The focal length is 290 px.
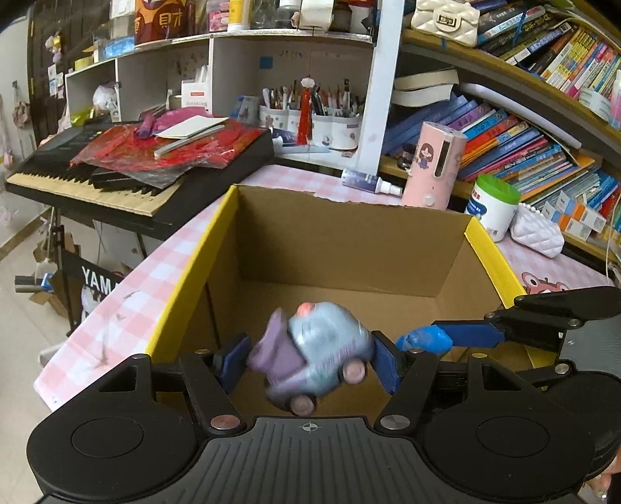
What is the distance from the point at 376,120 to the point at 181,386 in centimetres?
52.2

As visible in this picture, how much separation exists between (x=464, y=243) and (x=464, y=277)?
35 mm

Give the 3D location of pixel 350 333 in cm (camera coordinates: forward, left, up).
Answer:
(11.9, -1.6, -2.7)

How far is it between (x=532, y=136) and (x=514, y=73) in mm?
159

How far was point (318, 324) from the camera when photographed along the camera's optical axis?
0.122m

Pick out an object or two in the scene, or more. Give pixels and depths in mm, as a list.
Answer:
- white purse (538,233): 417 mm
- green-lidded jar (491,206): 408 mm
- pink checked table (148,287): 291 mm
- pink canister (435,165): 412 mm
- keyboard (72,191): 435 mm
- spray bottle (369,182): 512 mm

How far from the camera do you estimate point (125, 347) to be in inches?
8.99

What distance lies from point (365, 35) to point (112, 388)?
0.615 m

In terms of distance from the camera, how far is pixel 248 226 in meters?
0.266

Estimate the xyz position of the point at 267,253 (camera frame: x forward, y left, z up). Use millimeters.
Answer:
(287, 44, 14)

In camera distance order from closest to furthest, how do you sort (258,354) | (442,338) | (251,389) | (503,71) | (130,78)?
1. (258,354)
2. (442,338)
3. (251,389)
4. (503,71)
5. (130,78)

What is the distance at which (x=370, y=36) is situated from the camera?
379 millimetres

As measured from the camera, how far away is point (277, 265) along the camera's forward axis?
0.296m

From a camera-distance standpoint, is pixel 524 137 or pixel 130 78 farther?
pixel 130 78

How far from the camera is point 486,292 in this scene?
0.216 meters

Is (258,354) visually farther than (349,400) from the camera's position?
No

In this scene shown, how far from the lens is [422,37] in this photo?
0.357m

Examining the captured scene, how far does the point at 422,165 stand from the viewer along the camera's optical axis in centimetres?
43.0
